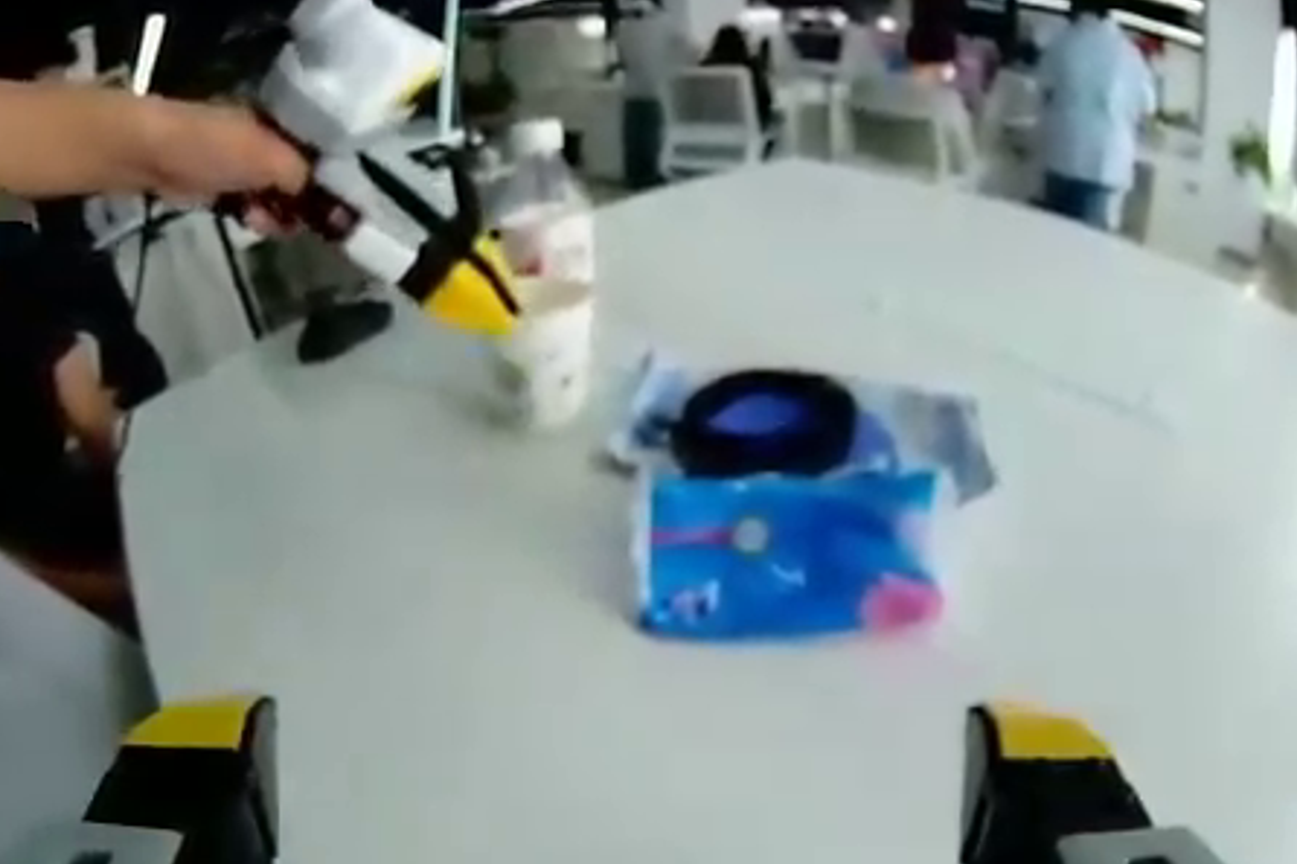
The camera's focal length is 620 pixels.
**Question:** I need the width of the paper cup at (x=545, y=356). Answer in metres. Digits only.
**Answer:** 0.057

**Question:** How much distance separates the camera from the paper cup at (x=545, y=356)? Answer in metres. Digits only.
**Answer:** 0.366

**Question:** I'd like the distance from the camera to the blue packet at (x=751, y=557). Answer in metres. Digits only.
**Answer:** 0.263

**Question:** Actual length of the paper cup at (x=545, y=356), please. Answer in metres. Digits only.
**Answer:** 0.093

